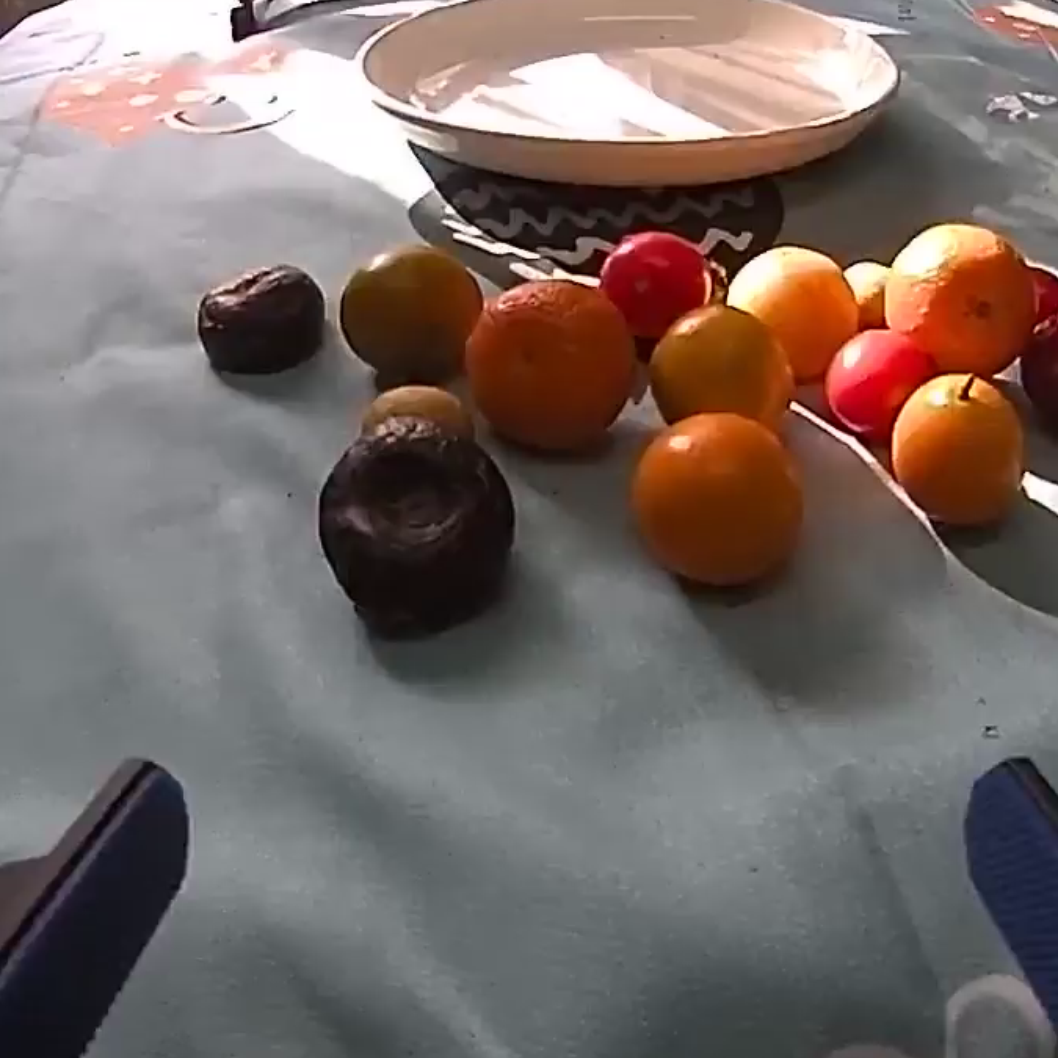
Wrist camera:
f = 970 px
> how wide would u say the dark wrinkled fruit at (411, 503) is
Measure in millimetres. Just the number.
44
> Depth check: which is nearer the camera, the dark wrinkled fruit at (411, 503) or the small orange fruit at (960, 290)?
dark wrinkled fruit
